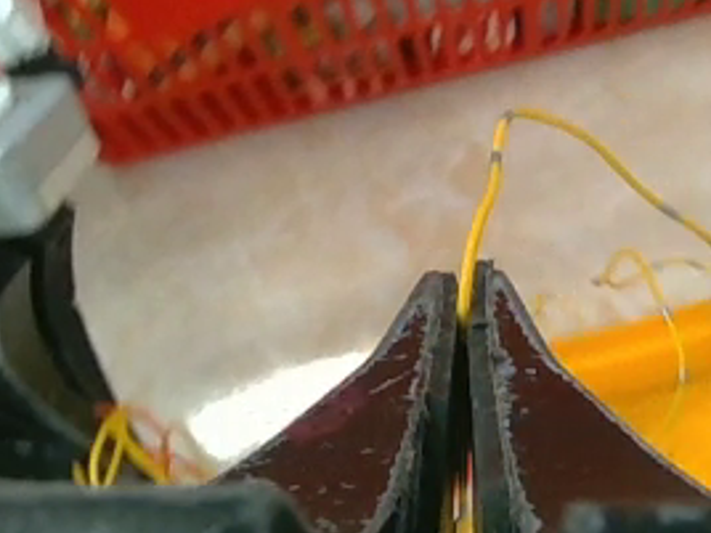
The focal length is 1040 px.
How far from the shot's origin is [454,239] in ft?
1.74

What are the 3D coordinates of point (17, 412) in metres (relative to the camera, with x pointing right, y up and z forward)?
(-0.107, -0.046, 0.358)

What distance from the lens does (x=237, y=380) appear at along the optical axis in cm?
52.4

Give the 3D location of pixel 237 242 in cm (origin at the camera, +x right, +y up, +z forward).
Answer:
(-6.0, 1.4, 55.9)

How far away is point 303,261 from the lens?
54.6 centimetres

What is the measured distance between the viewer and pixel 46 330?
1.159 feet

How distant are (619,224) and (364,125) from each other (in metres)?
0.15

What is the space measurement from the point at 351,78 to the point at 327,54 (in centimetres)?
2.8

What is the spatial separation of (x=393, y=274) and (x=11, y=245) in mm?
237

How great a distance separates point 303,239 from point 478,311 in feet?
1.40

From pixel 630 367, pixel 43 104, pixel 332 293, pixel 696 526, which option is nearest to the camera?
pixel 696 526

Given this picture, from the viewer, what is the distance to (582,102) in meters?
0.55

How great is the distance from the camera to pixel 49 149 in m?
0.29

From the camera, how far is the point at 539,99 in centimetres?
55.7

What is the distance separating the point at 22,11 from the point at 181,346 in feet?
0.89

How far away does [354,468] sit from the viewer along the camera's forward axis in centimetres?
8.4

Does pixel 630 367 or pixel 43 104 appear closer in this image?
pixel 43 104

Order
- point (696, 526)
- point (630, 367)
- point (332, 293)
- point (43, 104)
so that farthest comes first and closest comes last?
1. point (332, 293)
2. point (630, 367)
3. point (43, 104)
4. point (696, 526)

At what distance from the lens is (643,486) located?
0.08 meters

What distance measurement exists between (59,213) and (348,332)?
20.5cm

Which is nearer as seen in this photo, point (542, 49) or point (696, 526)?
point (696, 526)

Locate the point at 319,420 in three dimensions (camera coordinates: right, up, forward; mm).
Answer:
(-3, -14, 96)
